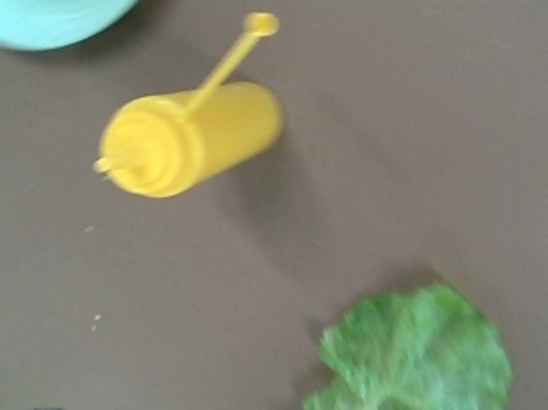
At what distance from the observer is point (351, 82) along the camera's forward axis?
1.383 ft

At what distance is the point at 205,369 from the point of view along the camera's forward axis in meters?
0.50

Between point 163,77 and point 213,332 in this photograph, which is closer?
point 163,77

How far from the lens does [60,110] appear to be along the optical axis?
484mm

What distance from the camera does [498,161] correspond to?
1.337 feet

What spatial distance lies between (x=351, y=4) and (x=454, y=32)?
0.214 feet

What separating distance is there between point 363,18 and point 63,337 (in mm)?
327

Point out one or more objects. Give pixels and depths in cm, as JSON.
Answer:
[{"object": "lettuce", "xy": [407, 374], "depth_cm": 43.1}]

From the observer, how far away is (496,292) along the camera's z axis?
0.43 metres

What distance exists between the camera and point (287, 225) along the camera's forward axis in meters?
0.46

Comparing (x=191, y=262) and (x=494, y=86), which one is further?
(x=191, y=262)

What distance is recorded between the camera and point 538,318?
16.64 inches

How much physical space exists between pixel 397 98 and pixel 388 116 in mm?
12

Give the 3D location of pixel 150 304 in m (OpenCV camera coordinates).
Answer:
(-0.089, 0.072, 0.500)

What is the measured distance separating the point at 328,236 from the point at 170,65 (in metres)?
0.16

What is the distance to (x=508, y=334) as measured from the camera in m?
0.43

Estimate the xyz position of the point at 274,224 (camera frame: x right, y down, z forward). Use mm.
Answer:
(1, 13, 458)

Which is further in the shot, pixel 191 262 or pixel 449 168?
pixel 191 262
